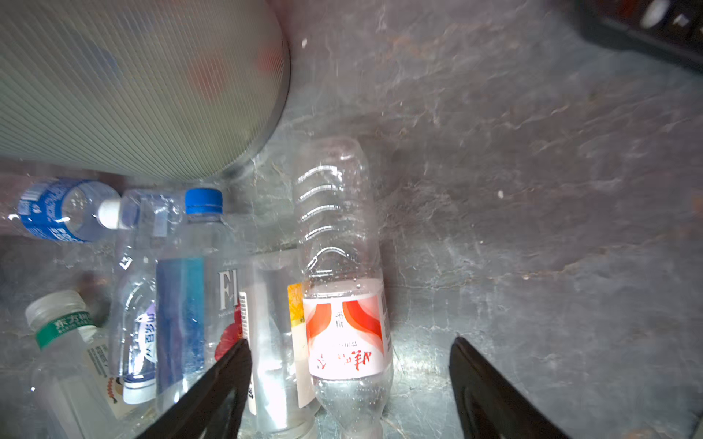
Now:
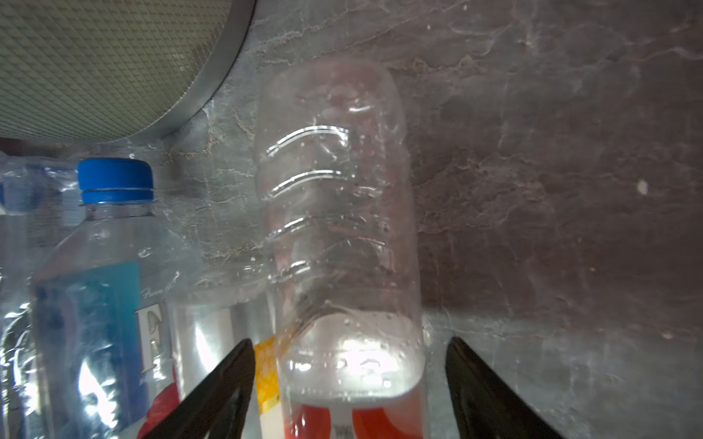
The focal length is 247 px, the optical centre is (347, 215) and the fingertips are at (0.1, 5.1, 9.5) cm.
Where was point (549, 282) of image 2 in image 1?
[459, 251]
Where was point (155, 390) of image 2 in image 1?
[228, 320]
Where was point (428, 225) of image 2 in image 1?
[388, 222]
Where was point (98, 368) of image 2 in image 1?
[197, 306]
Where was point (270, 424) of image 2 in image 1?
[297, 332]
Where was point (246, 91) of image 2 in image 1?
[279, 148]
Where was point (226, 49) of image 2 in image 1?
[269, 126]
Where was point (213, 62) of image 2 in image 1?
[262, 133]
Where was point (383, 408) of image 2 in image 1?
[357, 300]
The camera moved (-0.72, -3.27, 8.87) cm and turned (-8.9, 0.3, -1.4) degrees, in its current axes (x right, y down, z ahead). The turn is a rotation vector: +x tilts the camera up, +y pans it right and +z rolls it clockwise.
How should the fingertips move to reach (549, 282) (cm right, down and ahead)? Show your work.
In image 1: (459, 251)
Lens distortion: small
With the camera's turn undone = (459, 251) rotated by (8.9, -0.3, 1.4) degrees = (456, 215)
Parallax in x = 456 - 549 = -93 px
Pixels from centre = 456 - 347 = 109 px
Depth = (focal length * move right - pixels from centre * move ahead) / parallax = (247 * (-0.72) - 109 * 8.87) / (-93) = (-177.84 - 966.83) / (-93) = -1144.67 / (-93) = 12.3 cm
Right of the camera ~ 10.1 cm
Down from the camera ~ 3.1 cm
Offset = (right, down, depth) - fingertips = (10.1, 3.1, 12.3) - (0.1, 5.1, 9.5) = (10.0, -2.0, 2.8) cm
Between the fingers? no
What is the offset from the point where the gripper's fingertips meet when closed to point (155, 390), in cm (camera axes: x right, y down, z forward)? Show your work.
In image 1: (228, 320)
Lens distortion: small
With the camera's turn undone = (228, 320) rotated by (8.9, -0.3, 1.4) degrees = (230, 275)
Parallax in y = 275 - 390 = -115 px
Pixels from centre = 275 - 215 = 60 px
Depth = (focal length * move down - pixels from centre * move ahead) / parallax = (247 * (-3.27) - 60 * 8.87) / (-115) = (-807.69 - 532.2) / (-115) = -1339.89 / (-115) = 11.7 cm
Right of the camera ~ -9.1 cm
Down from the camera ~ 7.8 cm
Offset = (right, down, depth) - fingertips = (-9.1, 7.8, 11.7) - (0.1, 5.1, 9.5) = (-9.2, 2.7, 2.2) cm
Between the fingers? no
